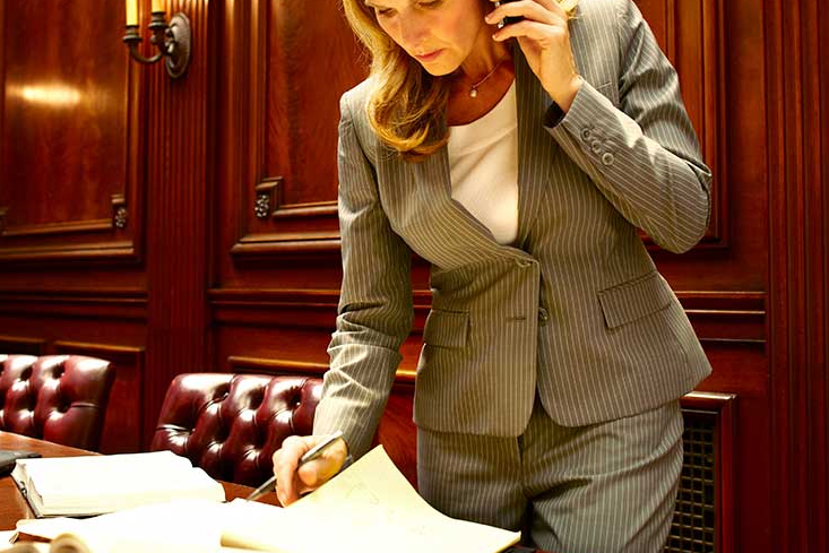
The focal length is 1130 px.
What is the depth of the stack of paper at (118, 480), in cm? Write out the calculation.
Edge pixels: (19, 491), (216, 480)
Physical size: about 25.9 cm
Size in the image = sqrt((216 - 19)^2 + (491 - 480)^2) = 197 px
Distance from the camera = focal length * physical size / size in the image = 1130 * 25.9 / 197 = 148.6 cm
